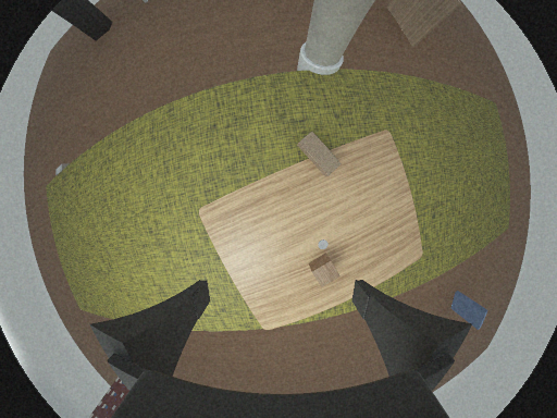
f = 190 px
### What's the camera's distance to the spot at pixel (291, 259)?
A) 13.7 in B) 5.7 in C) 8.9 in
A

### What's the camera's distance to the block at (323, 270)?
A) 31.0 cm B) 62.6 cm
A

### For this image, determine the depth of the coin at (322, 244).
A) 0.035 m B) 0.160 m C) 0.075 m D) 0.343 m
D

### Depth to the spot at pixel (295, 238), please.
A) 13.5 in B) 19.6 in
A

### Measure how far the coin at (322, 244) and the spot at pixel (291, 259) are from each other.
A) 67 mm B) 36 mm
A

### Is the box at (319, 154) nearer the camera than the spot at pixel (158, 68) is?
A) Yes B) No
A

